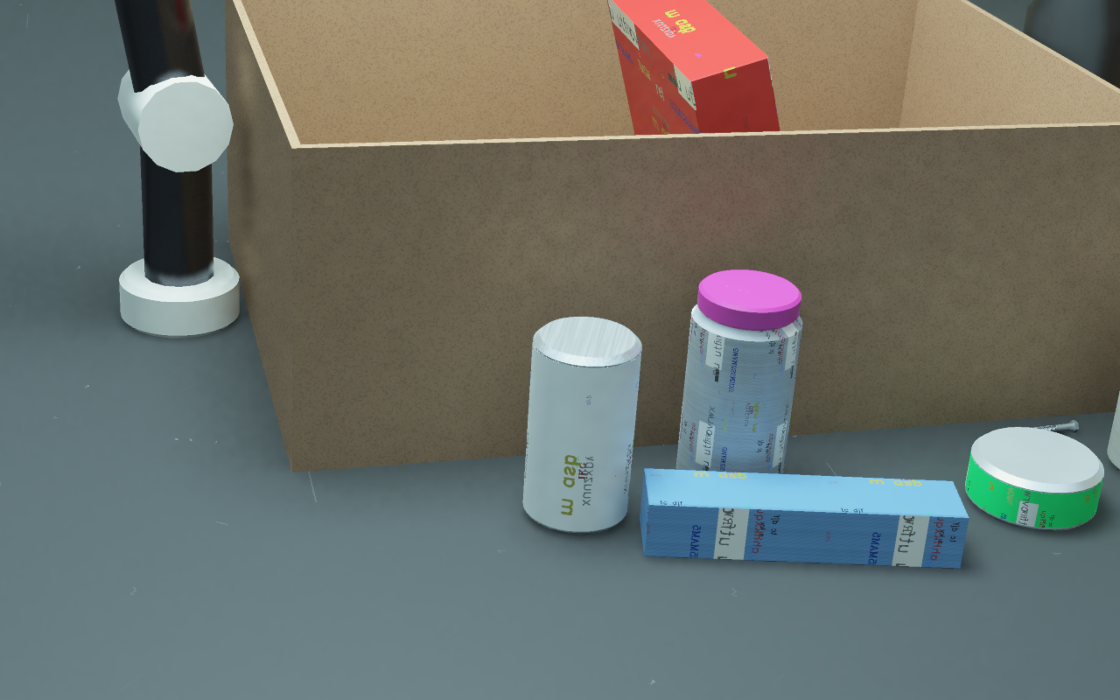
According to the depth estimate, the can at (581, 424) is 1.10 m from the camera.
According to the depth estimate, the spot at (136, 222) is 1.55 m from the camera.
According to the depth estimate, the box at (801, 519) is 1.11 m from the camera.
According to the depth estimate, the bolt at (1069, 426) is 1.30 m from the camera.
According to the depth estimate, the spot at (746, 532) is 1.11 m from the camera.
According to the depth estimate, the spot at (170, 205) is 1.33 m from the camera.
